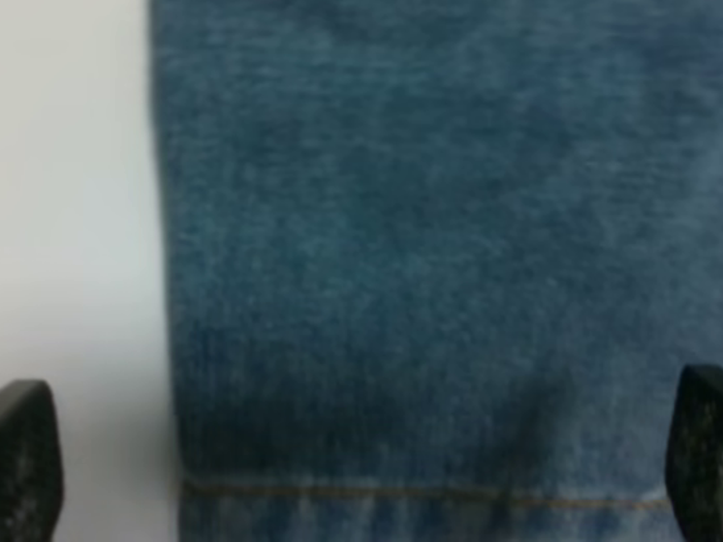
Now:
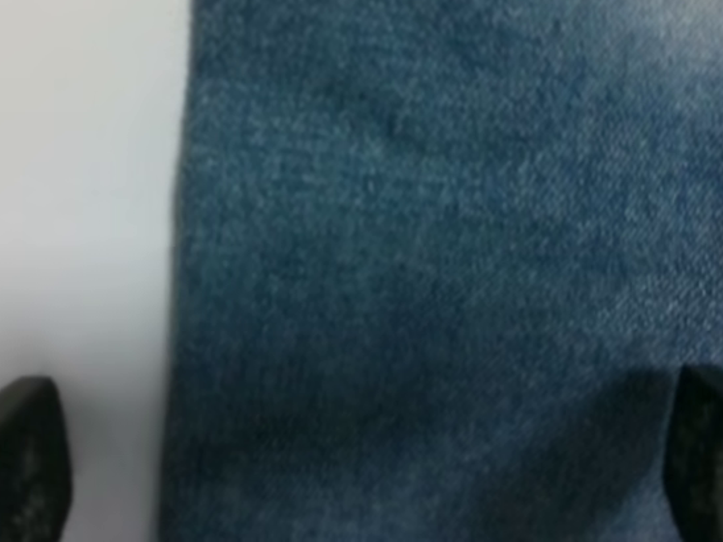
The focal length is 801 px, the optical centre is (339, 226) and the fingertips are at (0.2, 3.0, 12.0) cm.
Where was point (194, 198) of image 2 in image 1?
[167, 97]
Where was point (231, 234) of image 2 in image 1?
[205, 126]
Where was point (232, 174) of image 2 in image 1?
[198, 71]
